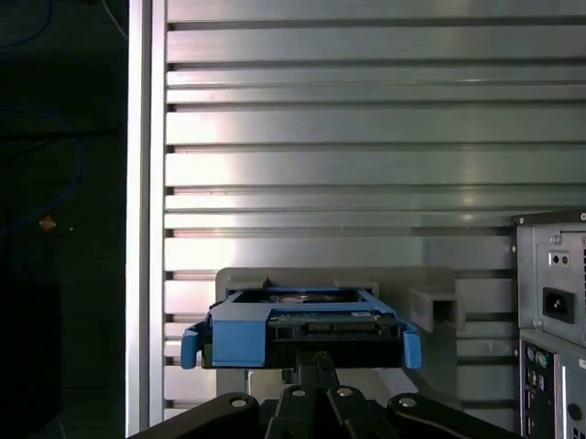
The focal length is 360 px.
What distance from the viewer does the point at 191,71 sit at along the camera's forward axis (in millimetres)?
344

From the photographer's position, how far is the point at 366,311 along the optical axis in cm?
20.9

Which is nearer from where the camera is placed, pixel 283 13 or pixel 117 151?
pixel 283 13

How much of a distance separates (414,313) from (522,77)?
243 mm

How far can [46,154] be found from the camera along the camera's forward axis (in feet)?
3.770

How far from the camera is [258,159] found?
33.9cm

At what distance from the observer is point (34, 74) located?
1.165 m

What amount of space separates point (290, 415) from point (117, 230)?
1174 millimetres

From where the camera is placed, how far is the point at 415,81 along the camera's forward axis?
0.337 metres

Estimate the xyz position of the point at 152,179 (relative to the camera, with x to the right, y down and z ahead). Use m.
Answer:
(-0.133, -0.041, 0.341)

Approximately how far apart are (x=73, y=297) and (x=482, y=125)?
1.219 meters

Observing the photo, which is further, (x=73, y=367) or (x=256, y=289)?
(x=73, y=367)

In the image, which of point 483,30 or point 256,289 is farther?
point 483,30

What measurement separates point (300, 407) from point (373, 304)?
0.442 feet

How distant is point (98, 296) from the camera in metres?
1.125

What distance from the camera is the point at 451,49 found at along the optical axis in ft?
1.106

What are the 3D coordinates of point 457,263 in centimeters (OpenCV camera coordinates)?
(15.1, 3.7, 33.2)

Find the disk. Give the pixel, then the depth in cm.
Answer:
(306,329), 18.2 cm
